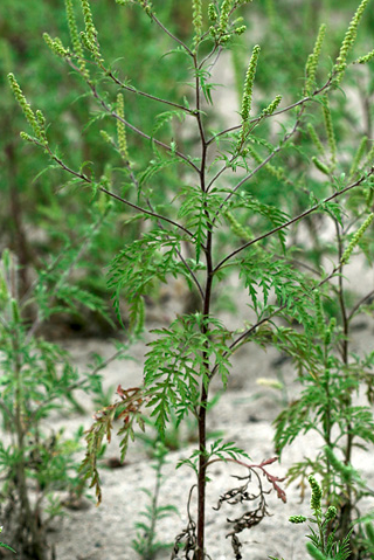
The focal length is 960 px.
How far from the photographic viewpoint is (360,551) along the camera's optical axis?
8.84 ft

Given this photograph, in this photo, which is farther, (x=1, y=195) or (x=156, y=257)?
(x=1, y=195)

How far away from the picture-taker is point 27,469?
3.17 meters

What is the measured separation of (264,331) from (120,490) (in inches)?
48.7

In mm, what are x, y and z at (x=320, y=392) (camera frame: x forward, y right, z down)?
(2433, 338, 283)

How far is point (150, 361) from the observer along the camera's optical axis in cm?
210

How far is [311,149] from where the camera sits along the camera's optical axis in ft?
13.4

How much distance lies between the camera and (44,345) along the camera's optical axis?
2851 mm

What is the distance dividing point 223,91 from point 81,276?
7.53 feet

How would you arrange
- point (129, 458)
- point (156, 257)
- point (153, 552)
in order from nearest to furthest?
point (156, 257)
point (153, 552)
point (129, 458)

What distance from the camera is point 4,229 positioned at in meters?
4.64

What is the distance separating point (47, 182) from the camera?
4317mm

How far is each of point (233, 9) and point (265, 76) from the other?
2.07 m

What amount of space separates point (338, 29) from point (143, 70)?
35.6 inches

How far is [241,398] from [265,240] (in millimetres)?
1147

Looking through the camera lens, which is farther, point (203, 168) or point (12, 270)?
point (12, 270)

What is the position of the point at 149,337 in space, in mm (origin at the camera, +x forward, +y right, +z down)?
(3954, -156, 235)

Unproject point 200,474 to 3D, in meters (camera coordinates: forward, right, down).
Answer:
(2.36, 0.03, 0.47)

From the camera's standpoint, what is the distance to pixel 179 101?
15.1 ft

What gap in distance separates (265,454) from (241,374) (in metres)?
0.72

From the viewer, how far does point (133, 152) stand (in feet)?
14.2

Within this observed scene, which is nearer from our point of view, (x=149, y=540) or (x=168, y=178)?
(x=149, y=540)

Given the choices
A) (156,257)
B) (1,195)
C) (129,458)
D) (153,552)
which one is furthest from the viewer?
(1,195)
